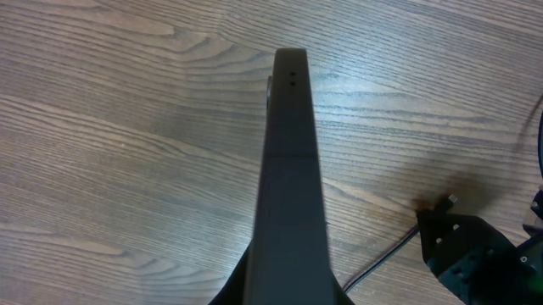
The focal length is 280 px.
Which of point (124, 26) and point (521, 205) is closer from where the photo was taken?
point (124, 26)

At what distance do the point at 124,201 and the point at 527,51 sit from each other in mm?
494

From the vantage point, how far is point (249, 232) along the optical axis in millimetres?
346

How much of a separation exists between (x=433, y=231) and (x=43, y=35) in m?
0.483

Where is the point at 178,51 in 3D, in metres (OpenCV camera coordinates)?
(-0.104, -0.113, 0.304)

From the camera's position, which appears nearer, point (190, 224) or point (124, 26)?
point (124, 26)

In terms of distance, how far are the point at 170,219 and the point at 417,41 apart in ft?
1.166

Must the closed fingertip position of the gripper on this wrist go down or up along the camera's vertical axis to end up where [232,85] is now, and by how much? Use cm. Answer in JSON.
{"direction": "up", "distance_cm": 10.9}

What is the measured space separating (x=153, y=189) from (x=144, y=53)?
15.9 cm

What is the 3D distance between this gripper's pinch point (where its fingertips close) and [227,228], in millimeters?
265

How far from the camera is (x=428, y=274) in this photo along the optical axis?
0.355 metres

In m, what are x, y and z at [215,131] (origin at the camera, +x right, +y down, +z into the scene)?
(-0.066, -0.025, 0.322)

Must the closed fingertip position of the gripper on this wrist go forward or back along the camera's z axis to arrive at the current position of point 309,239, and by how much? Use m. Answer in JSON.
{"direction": "back", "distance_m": 0.042}

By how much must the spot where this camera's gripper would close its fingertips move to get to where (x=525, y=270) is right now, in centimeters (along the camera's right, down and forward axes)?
(20.6, 6.2, 12.6)

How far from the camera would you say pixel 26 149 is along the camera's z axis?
0.330 m

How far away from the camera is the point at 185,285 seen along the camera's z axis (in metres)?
0.366

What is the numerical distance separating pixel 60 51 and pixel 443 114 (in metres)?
0.439

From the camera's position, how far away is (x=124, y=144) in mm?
327

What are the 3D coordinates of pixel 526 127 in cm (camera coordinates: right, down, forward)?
(29.2, -2.9, 31.4)

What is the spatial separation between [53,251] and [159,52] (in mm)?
295

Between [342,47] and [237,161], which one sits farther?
[237,161]

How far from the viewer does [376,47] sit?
0.984 ft

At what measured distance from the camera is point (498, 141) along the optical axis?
0.318m

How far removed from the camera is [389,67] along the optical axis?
0.304m

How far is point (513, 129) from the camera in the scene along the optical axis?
1.032 ft
